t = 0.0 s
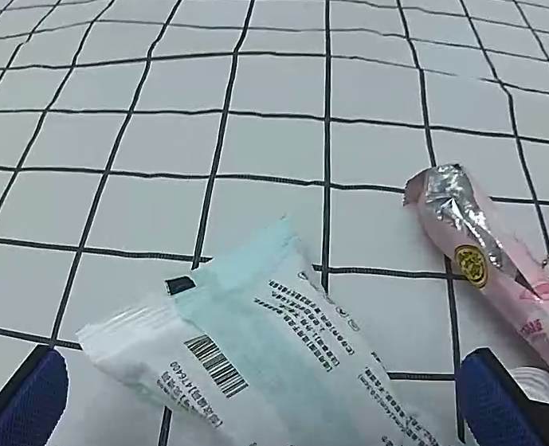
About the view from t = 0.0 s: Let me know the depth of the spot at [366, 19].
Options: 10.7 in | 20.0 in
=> 10.7 in
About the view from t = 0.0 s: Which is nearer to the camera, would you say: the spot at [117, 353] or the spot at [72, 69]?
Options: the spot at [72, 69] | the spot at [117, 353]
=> the spot at [117, 353]
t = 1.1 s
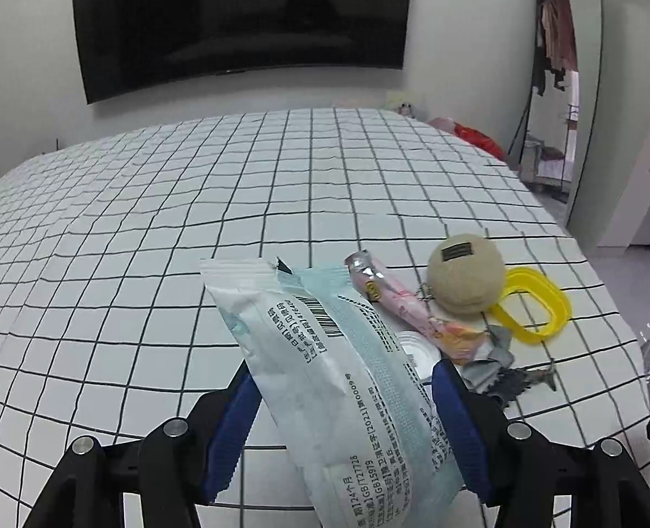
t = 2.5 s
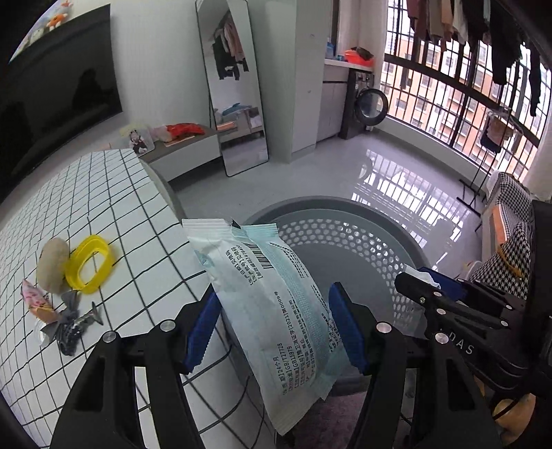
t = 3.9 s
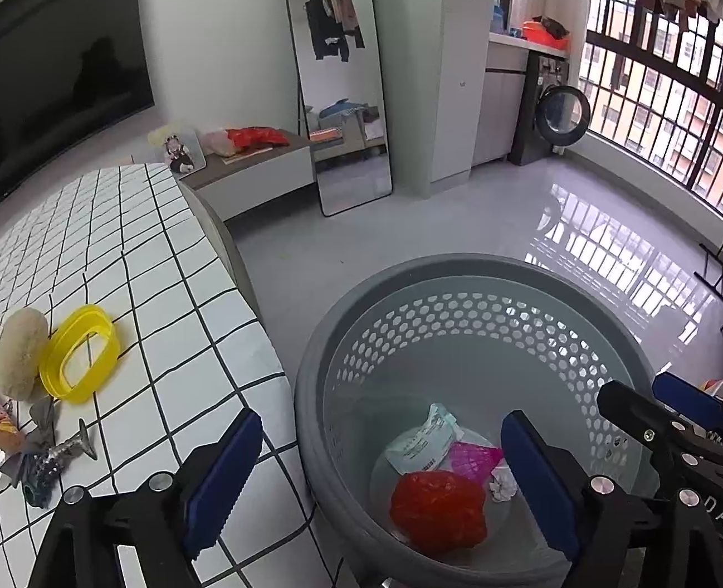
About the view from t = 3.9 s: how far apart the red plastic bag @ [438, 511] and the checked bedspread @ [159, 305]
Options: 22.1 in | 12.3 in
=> 12.3 in
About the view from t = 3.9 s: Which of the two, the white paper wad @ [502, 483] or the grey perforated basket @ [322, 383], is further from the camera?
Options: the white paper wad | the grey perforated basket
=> the white paper wad
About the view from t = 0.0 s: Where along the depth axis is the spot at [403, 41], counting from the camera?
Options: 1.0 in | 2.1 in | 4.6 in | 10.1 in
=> 10.1 in
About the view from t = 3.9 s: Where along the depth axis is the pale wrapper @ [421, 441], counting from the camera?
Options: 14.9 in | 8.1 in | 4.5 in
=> 14.9 in
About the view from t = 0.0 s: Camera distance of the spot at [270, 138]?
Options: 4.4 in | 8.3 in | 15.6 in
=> 8.3 in
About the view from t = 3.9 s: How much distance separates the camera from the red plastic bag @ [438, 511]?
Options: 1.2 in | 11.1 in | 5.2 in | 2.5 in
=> 11.1 in
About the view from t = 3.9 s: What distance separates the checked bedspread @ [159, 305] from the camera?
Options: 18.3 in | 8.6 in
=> 8.6 in
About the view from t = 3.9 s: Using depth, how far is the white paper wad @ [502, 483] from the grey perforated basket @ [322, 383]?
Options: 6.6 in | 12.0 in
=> 12.0 in
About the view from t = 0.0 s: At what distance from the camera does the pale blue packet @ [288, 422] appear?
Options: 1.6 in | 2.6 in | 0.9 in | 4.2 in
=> 4.2 in
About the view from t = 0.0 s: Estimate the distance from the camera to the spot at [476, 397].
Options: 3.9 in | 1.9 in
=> 3.9 in
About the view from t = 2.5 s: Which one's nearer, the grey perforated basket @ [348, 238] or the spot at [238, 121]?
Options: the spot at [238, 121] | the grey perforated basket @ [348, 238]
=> the grey perforated basket @ [348, 238]
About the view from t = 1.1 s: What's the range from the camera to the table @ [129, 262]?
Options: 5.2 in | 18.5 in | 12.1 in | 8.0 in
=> 12.1 in
